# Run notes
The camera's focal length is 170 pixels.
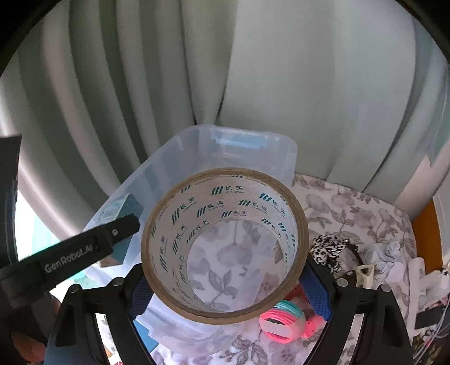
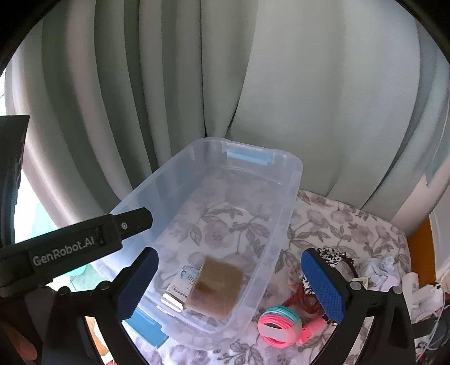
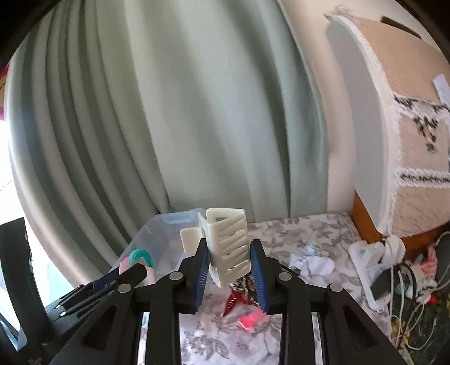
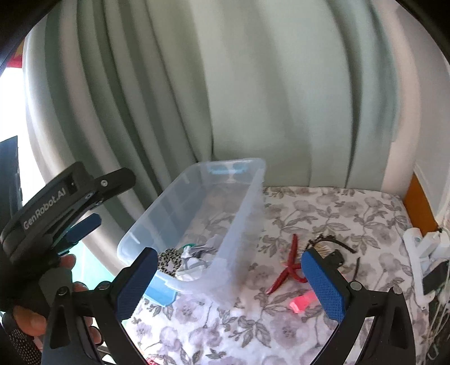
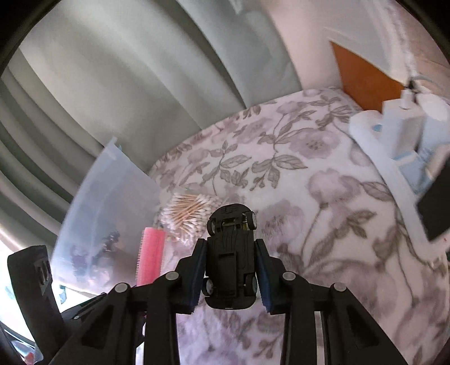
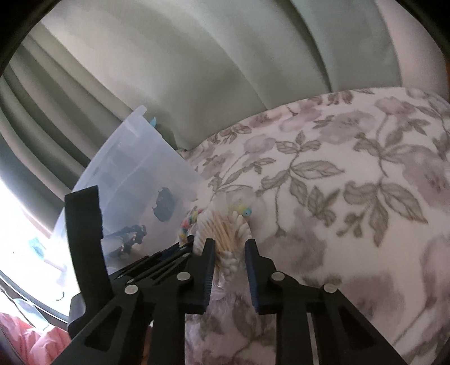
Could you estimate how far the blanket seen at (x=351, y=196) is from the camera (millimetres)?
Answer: approx. 116 mm
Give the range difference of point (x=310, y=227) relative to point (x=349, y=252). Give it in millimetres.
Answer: approx. 34 mm
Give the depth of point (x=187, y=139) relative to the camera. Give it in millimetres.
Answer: approx. 395 mm
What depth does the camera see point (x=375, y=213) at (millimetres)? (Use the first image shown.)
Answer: approx. 310 mm
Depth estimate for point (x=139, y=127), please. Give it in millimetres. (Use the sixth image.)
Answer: approx. 201 mm
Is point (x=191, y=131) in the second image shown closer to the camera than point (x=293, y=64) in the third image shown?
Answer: nope
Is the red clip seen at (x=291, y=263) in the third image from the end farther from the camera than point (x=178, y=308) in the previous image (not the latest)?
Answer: yep
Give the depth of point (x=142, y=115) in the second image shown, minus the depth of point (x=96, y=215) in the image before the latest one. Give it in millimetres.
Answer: 72 mm
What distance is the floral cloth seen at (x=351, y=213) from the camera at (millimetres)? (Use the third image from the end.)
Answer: approx. 355 mm
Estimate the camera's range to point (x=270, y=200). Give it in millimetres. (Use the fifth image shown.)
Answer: approx. 201 mm
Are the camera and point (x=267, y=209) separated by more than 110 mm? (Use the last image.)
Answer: yep
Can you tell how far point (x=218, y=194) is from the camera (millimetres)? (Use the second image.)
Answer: approx. 420 mm
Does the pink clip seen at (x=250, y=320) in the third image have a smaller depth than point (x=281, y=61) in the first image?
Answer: nope
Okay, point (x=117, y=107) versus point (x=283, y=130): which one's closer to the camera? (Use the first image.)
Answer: point (x=117, y=107)
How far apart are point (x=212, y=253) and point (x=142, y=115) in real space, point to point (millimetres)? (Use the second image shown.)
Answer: approx. 309 mm
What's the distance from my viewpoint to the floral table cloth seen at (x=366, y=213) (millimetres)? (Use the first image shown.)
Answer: approx. 316 mm
